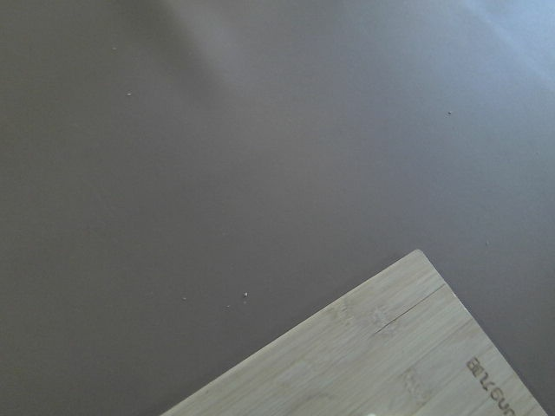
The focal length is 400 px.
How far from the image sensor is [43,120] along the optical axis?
1.124 feet

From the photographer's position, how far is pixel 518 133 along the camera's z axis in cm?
41.5

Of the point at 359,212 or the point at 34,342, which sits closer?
the point at 34,342

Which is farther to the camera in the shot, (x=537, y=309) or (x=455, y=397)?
(x=537, y=309)

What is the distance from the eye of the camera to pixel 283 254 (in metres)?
0.322

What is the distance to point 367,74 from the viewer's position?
41.9 centimetres

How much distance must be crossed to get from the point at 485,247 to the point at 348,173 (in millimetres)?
135

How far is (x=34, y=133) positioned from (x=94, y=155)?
54mm

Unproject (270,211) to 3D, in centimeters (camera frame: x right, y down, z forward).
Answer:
(-0.6, 0.1, 33.6)

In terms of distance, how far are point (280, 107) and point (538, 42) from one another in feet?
1.131

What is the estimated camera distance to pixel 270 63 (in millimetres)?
407

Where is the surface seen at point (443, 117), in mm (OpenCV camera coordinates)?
(168, -94, 409)

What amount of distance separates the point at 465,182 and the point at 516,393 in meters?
0.183

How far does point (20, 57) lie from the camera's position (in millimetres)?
366

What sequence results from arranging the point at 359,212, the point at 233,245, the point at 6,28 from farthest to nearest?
the point at 6,28, the point at 359,212, the point at 233,245

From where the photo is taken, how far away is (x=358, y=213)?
34.7 centimetres

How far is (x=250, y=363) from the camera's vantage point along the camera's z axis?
0.270 metres

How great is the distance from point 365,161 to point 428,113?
0.096 meters

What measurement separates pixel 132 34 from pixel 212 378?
0.329 metres

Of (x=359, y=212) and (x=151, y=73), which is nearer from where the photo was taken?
(x=359, y=212)

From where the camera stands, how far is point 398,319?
0.297 m

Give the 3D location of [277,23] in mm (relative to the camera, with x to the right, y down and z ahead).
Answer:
(-1, -200, 433)

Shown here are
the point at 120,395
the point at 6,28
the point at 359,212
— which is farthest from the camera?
the point at 6,28
